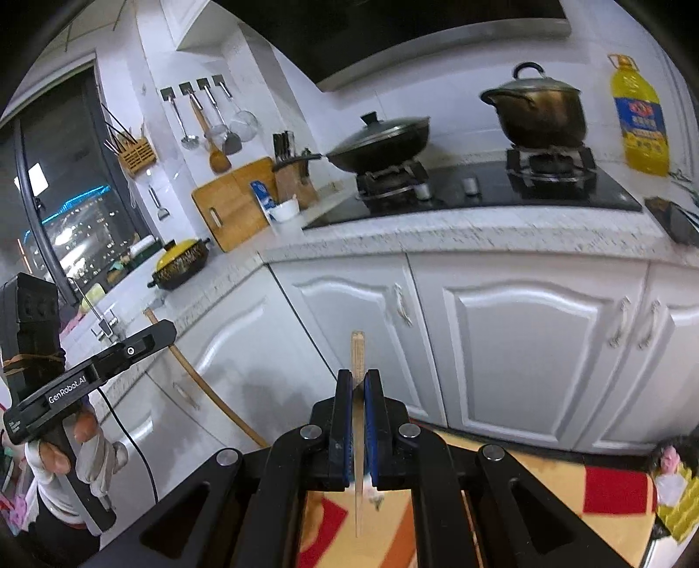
(1) How far does the knife block located at [293, 175] lie from the point of view of this shot in centimetres?
Solution: Around 90.9 cm
(2) What is the distance between the camera and the white speckled counter located at [459, 236] in centimetres?
Solution: Around 37.3 cm
(3) Depth of point [400, 470] from the viewer in centimetres?
Solution: Around 6.6 cm
(4) Does the gap between the lens and the yellow-lidded pot located at [181, 262] exceed 40 cm? Answer yes or no.
Solution: Yes
(5) Distance of the wooden cutting board located at [232, 206] from the lens in centimetres?
Solution: Around 90.6 cm
